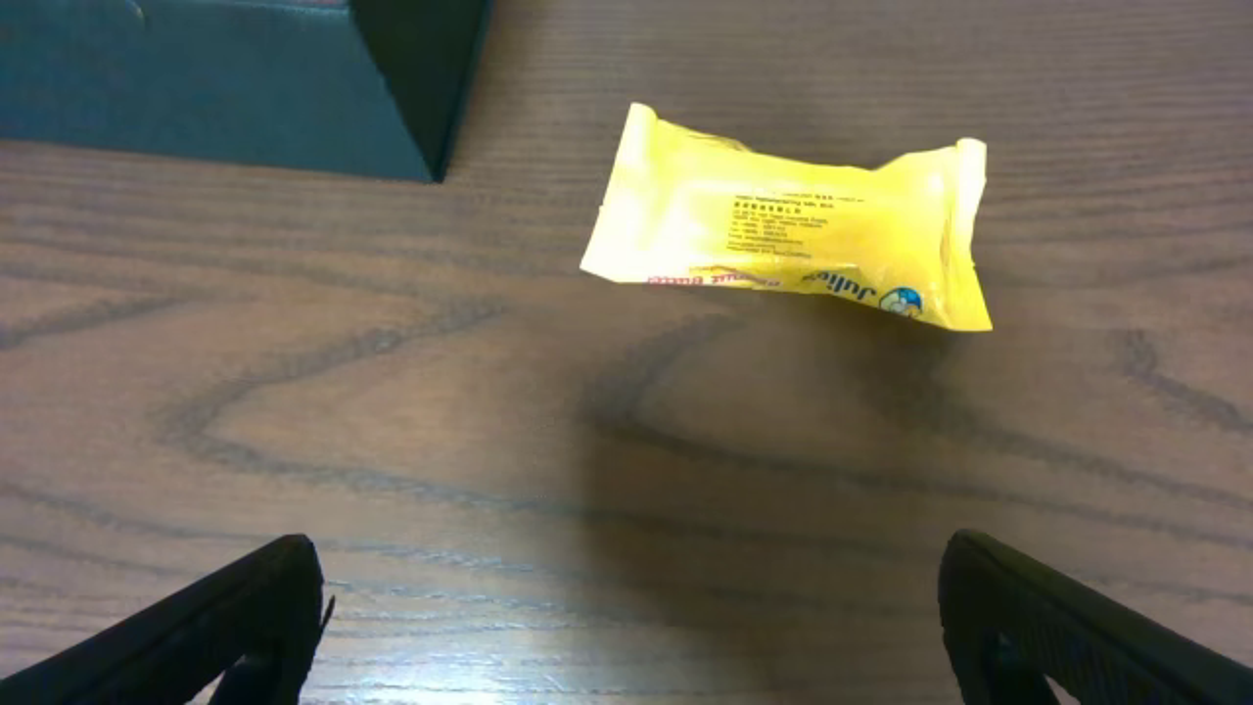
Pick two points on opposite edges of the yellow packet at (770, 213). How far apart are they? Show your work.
Real span ≈ 12.0 cm
Endpoints: (604, 196), (972, 235)
Span in the image = √((972 - 604)² + (235 - 196)²) = 370 px
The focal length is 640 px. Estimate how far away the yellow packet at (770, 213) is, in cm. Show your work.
Depth = focal length · real span / span in the image = 640 · 12.0 / 370 = 20.8 cm
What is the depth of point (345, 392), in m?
0.209
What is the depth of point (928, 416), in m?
0.203
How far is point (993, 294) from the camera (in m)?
0.216
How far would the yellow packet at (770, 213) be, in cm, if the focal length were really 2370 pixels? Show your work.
Depth = focal length · real span / span in the image = 2370 · 12.0 / 370 = 76.9 cm
